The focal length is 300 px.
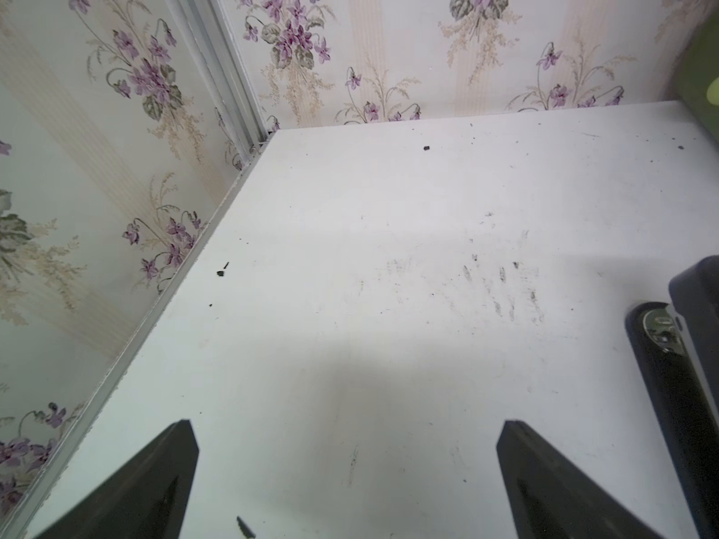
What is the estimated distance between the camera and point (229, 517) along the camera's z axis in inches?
6.47

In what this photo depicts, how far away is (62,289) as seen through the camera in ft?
0.826

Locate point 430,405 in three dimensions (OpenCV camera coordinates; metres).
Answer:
(0.042, 0.076, 0.182)

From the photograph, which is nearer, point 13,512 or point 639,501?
point 639,501

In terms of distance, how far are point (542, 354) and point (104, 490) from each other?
20.9cm

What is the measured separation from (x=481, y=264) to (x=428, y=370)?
0.307ft

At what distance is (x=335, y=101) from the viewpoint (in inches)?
16.19

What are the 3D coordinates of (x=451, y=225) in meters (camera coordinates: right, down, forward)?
(0.081, -0.037, 0.268)

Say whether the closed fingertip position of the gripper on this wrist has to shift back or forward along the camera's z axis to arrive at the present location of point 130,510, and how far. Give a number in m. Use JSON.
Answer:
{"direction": "back", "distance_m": 0.029}

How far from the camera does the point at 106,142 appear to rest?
0.918ft

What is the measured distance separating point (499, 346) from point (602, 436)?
0.063 m

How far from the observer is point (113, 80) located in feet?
0.932

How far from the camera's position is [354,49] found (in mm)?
365

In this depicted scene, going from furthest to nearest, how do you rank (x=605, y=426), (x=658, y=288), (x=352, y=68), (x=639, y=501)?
(x=352, y=68) → (x=658, y=288) → (x=605, y=426) → (x=639, y=501)

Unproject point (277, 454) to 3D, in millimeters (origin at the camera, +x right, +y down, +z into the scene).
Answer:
(-48, 102, 179)

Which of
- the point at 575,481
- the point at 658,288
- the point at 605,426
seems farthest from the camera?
the point at 658,288

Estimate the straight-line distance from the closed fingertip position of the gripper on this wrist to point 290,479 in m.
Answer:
0.103

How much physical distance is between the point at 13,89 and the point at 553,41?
0.498 metres

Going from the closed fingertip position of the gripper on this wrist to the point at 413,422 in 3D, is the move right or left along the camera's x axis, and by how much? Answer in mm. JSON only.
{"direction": "right", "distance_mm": 32}

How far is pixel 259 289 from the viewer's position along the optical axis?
25.9cm

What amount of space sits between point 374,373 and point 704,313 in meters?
0.164

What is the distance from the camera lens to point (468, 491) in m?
0.155

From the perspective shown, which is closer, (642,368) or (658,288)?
(642,368)

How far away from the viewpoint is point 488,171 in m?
0.304

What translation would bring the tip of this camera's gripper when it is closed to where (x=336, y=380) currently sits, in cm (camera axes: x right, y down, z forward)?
(-1.4, 1.9, 10.5)

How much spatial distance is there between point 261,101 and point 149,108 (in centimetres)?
15.0

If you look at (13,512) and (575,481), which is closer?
(575,481)
